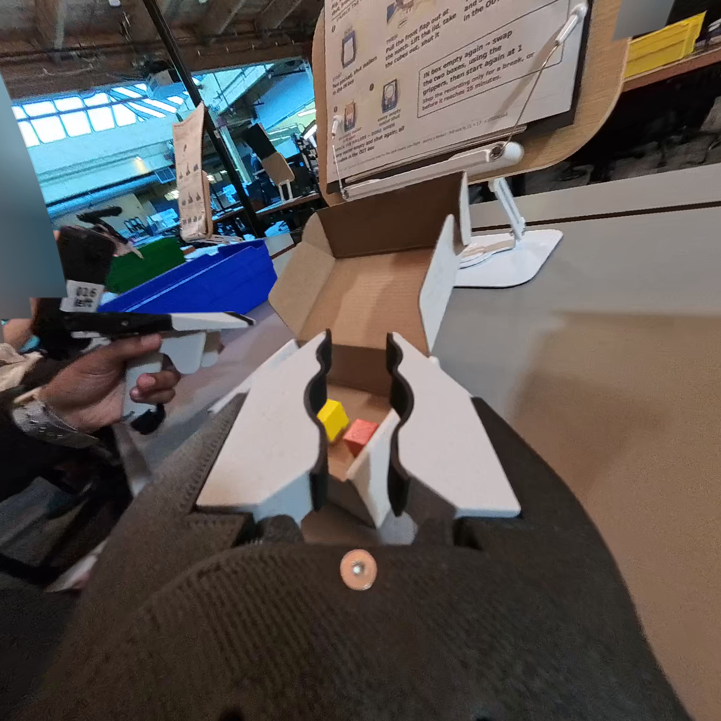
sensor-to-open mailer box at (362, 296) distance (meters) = 0.28
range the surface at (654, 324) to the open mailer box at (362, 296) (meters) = 0.24
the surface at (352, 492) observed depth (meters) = 0.16
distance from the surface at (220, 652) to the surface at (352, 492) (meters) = 0.12
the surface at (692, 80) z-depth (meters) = 1.14
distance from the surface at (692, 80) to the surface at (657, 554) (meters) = 1.90
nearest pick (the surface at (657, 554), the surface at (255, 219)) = surface at (657, 554)
